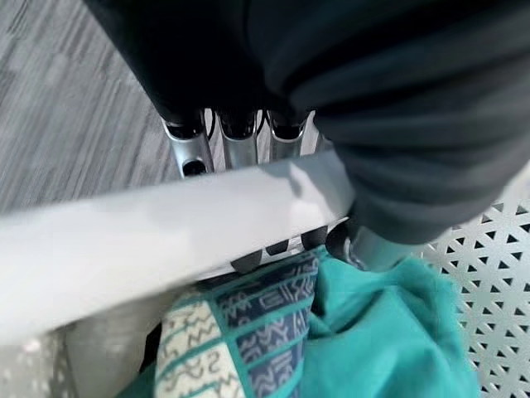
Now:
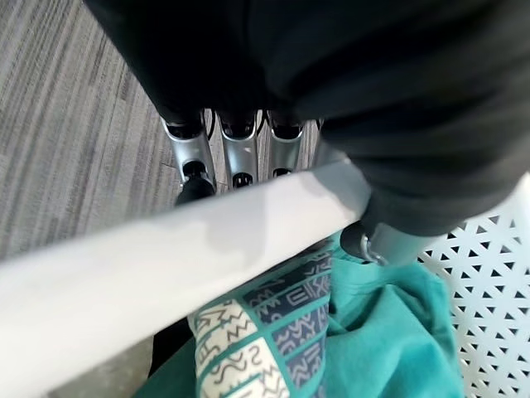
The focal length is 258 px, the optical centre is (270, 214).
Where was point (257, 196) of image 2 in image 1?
moved
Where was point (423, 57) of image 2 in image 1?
on the gripper
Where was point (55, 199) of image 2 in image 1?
hidden
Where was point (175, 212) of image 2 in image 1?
moved
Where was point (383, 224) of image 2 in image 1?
on the gripper
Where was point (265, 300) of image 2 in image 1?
moved
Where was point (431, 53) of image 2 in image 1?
on the gripper
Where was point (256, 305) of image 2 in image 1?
moved
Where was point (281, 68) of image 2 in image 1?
on the gripper
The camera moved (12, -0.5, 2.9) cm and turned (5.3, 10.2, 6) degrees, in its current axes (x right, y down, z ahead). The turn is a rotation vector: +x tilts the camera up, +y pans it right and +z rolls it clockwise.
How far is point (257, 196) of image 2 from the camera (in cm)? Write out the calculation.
In image 1: it moved, so can't triangulate
Estimated depth ≈ 7.9 cm
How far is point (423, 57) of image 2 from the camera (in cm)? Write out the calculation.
In image 1: it moves with the camera, so can't triangulate
Estimated depth ≈ 4.4 cm
